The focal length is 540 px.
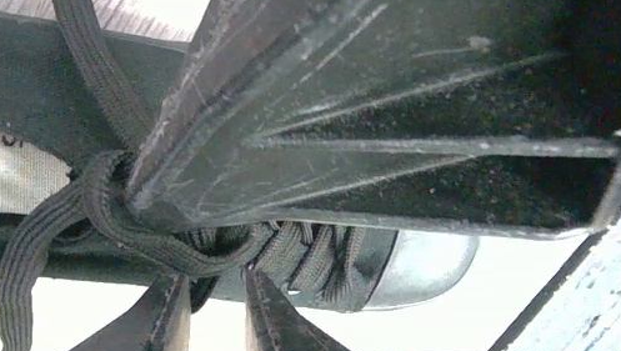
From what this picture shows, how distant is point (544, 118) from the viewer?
7.4 cm

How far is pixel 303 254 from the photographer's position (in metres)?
0.18

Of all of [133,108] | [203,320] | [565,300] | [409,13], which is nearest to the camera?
[409,13]

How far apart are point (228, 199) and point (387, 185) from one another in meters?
0.03

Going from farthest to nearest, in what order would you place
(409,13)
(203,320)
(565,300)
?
(565,300) → (203,320) → (409,13)

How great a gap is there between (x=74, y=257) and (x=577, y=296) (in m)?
0.29

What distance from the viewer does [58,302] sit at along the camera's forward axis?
7.78 inches

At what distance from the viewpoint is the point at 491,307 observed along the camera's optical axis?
305 mm

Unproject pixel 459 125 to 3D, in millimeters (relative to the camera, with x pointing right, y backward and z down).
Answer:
(19, -76, -7)

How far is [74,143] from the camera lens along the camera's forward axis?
13.2cm

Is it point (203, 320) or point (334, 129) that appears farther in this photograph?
point (203, 320)

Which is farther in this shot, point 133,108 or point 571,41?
point 133,108

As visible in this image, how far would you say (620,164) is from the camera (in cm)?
7.4

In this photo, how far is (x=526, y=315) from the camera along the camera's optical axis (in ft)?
1.04

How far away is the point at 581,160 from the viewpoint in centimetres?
8.5

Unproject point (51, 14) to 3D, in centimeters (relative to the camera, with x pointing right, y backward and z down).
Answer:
(-8.4, -16.7, -5.3)

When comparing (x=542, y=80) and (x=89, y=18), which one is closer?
(x=542, y=80)

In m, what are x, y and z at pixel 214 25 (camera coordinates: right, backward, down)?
(-0.014, -0.078, -0.022)

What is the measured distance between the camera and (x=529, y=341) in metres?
0.33

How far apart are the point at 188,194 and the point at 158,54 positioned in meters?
0.08

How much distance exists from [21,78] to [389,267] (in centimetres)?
13.9

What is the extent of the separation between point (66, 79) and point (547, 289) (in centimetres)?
28.0
